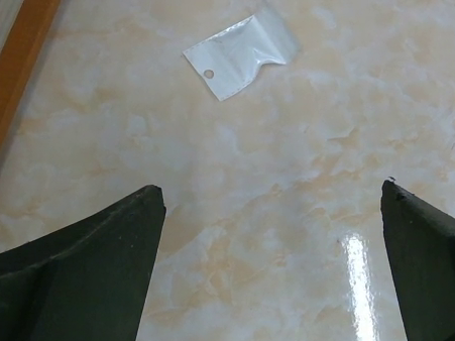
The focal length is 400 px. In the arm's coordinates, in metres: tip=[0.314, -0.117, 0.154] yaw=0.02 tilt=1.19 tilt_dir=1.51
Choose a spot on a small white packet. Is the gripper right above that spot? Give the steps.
Small white packet: at (227, 60)
Where the gripper would land: (234, 229)
Offset right in the image ≈ -0.010 m
Offset up in the image ≈ 0.127 m
Image right, in the arm's axes = (cos(yaw), sin(yaw)) = (cos(0.02), sin(0.02)) = (1.000, 0.020)
Image up, in the arm's axes = (-sin(yaw), cos(yaw)) = (-0.020, 1.000)
Move = offset right · image right + offset up · image up = -0.010 · (1.000, 0.020) + 0.127 · (-0.020, 1.000) = (-0.013, 0.127) m
New position = tip + move = (0.314, -0.117) + (-0.013, 0.127) = (0.301, 0.010) m
Distance to move = √((-0.013)² + 0.127²) = 0.128 m
Lined up (within 0.02 m)? 0.128 ≥ 0.02, so no
